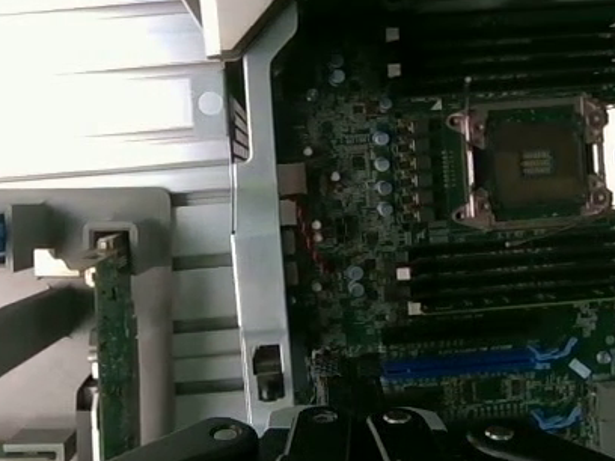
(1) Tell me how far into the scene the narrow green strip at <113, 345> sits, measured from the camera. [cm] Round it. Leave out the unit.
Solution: 31
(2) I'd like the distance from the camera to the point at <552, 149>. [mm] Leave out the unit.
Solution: 347
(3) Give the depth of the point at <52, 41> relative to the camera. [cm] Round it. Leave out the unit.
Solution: 36
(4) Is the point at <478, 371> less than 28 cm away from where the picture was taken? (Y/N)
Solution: N.
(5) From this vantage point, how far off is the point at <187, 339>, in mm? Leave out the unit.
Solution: 378
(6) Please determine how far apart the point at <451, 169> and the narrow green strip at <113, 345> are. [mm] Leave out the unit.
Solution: 212
